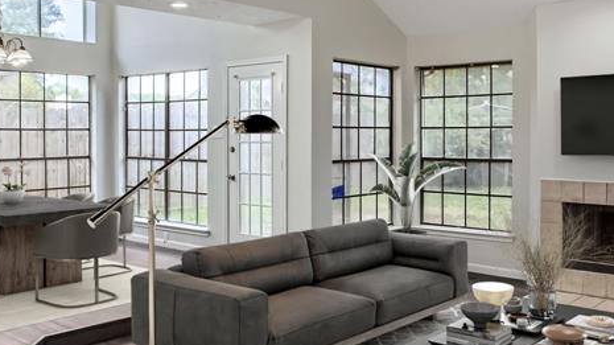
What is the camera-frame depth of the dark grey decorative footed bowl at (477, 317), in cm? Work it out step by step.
Edge pixels: (460, 312), (500, 312)
Actual size across the line of sight ≈ 20.4 cm
Apparent size = 500 - 460 = 40 px
Focal length ≈ 670 px
Depth = focal length · actual size / apparent size = 670 · 20.4 / 40 = 341.7 cm
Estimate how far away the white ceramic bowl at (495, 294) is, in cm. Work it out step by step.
Edge pixels: (470, 287), (512, 296)
Actual size across the line of sight ≈ 23.9 cm
Apparent size = √((512 - 470)² + (296 - 287)²) = 43 px
Depth = focal length · actual size / apparent size = 670 · 23.9 / 43 = 372.4 cm
